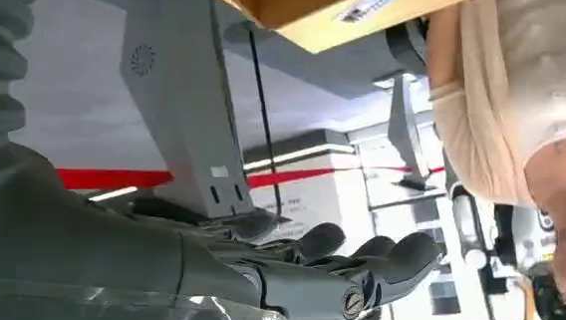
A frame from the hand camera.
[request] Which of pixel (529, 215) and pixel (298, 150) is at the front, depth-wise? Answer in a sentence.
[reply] The nearer to the camera, of pixel (529, 215) and pixel (298, 150), is pixel (529, 215).
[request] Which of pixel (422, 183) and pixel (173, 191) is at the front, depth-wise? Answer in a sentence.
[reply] The nearer to the camera, of pixel (422, 183) and pixel (173, 191), is pixel (173, 191).
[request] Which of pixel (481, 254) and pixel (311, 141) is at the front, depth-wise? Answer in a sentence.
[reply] The nearer to the camera, of pixel (481, 254) and pixel (311, 141), is pixel (481, 254).
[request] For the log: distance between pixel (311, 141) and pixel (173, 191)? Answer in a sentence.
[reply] The 3D distance between pixel (311, 141) and pixel (173, 191) comes to 14.7 feet.
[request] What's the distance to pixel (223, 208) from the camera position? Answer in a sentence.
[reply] As far as I can tell, pixel (223, 208) is 3.8 feet from the camera.
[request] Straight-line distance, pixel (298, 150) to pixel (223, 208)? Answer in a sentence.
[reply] The segment joining pixel (298, 150) and pixel (223, 208) has a length of 14.8 feet.
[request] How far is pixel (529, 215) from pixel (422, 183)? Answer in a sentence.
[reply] In the real scene, pixel (529, 215) and pixel (422, 183) are separated by 6.3 feet, point to point.
